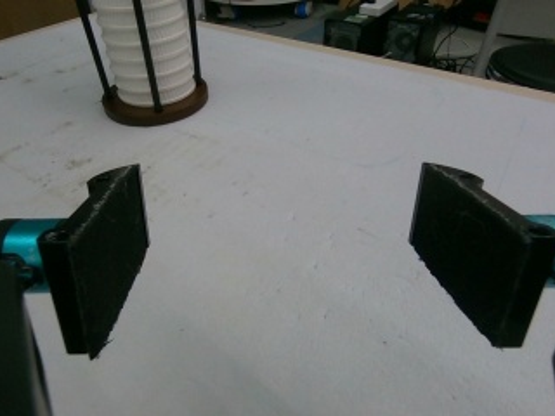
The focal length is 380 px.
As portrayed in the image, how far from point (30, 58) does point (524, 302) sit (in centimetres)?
60.4

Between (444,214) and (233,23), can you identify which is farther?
(233,23)

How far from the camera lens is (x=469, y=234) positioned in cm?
9.1

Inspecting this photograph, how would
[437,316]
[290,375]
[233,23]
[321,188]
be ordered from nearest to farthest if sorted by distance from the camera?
1. [290,375]
2. [437,316]
3. [321,188]
4. [233,23]

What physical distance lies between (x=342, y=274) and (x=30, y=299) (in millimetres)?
178

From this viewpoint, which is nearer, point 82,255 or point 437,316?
point 82,255

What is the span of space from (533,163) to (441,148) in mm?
66

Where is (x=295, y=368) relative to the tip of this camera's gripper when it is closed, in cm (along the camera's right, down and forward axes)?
(0.8, 6.9, 6.6)

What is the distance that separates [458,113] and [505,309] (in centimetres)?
32.6

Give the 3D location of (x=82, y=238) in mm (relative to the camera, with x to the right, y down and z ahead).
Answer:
(-38, 6, 70)

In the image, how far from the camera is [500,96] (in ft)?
1.272

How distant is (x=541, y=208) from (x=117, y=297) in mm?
280

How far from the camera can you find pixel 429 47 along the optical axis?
1762 mm

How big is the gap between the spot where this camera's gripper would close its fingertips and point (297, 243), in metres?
0.126

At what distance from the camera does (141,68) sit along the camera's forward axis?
325 millimetres

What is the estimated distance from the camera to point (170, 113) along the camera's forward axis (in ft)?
1.130

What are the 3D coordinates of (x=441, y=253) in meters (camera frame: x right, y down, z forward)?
(0.043, 0.012, 0.103)

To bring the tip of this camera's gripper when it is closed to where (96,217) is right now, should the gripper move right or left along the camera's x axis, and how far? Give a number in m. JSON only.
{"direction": "left", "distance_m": 0.039}

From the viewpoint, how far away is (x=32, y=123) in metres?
0.351

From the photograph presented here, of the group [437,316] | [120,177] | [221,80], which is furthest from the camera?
[221,80]

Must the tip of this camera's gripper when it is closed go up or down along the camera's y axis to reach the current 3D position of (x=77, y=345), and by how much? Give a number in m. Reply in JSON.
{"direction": "down", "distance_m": 0.021}

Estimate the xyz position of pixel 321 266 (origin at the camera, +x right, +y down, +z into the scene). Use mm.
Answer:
(26, 34, 225)

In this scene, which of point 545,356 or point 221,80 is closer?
point 545,356

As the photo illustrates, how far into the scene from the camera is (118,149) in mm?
316

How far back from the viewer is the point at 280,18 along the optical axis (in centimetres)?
279.1

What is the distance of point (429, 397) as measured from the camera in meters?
0.171
